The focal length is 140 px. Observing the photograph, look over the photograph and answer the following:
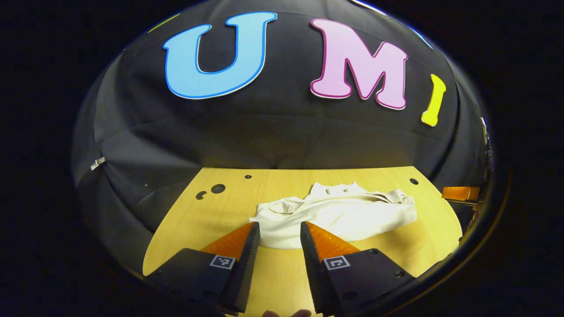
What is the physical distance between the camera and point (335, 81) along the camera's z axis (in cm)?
28.4

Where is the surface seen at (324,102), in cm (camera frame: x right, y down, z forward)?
(11.7, -17.9, 33.4)

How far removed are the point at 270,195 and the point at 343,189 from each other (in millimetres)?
244

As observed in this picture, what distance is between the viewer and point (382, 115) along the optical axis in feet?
1.122

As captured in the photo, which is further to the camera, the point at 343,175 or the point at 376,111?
the point at 343,175

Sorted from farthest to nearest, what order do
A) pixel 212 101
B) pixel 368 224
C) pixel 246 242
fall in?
1. pixel 212 101
2. pixel 368 224
3. pixel 246 242

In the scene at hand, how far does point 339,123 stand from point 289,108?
0.515ft

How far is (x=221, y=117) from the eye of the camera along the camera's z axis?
0.367 m

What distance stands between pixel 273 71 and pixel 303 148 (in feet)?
0.943

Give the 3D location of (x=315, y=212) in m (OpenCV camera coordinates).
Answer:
(0.090, 0.152, 0.336)

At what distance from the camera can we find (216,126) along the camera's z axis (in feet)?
1.284

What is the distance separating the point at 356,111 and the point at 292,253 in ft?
1.490

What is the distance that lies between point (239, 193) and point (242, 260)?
1.269 feet

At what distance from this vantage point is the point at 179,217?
32.1 centimetres

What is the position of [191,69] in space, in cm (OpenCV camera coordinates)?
(-23.8, -27.6, 23.7)

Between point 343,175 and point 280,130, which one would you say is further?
point 343,175

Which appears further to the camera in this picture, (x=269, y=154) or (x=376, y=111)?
(x=269, y=154)

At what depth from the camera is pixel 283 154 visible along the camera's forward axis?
0.489m

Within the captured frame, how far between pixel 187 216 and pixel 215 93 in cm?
41.1

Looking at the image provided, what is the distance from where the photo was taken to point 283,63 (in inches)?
10.30

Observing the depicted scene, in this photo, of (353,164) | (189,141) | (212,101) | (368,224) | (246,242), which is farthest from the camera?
(353,164)

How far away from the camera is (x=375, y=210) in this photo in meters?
0.311

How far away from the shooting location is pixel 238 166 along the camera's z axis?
543mm
